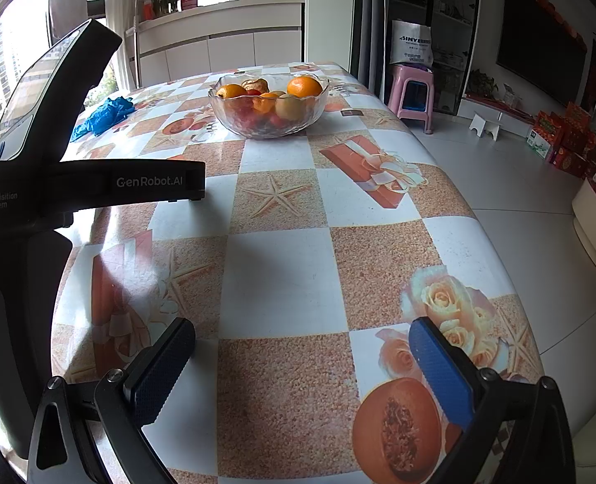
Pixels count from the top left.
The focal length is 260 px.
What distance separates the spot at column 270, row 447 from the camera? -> 7.7 cm.
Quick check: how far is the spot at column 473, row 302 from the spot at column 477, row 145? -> 206.7 cm.
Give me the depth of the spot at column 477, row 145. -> 151.4 cm.
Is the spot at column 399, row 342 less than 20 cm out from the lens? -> Yes.
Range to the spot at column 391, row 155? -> 20.6 cm.
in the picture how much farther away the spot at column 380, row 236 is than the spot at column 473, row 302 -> 3.7 cm.
